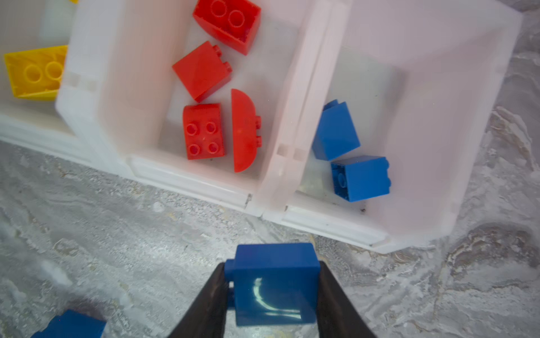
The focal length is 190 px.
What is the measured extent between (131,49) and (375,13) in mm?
170

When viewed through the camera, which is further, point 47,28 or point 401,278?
point 401,278

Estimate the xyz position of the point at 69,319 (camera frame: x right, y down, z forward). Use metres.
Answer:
(-0.193, 0.138, 0.181)

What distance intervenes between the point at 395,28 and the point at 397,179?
0.12 metres

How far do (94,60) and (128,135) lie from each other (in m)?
0.05

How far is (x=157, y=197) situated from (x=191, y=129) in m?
0.08

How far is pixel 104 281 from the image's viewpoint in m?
0.19

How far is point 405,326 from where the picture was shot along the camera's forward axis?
0.22m

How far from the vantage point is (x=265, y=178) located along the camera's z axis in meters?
0.12

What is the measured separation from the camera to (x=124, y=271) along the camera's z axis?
190 millimetres

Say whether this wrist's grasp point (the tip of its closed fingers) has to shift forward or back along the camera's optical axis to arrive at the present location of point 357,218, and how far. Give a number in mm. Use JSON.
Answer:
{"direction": "forward", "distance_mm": 76}

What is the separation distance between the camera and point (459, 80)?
5.51 inches

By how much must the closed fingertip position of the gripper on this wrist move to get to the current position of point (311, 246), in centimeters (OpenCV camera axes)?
(2.1, -1.2, 0.1)

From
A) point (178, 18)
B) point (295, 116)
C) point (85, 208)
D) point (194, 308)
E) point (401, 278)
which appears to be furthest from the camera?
point (401, 278)

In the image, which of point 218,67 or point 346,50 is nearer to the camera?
point 218,67

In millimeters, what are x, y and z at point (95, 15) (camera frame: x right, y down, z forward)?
(-94, -75, 101)

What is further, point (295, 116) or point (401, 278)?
point (401, 278)

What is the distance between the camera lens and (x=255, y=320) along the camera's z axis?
0.284ft

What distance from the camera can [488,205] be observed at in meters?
0.22

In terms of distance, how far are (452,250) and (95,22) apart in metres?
0.36

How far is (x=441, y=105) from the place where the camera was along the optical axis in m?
0.15

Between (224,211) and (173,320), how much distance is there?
120mm

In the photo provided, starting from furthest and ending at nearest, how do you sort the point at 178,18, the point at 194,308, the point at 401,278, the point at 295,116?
the point at 401,278
the point at 178,18
the point at 295,116
the point at 194,308

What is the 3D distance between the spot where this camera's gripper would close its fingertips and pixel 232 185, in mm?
71

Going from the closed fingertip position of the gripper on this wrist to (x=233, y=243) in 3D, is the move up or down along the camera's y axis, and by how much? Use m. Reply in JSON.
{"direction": "down", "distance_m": 0.025}

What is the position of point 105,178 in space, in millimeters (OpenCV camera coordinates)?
(-160, 12, 182)

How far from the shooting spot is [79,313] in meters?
0.19
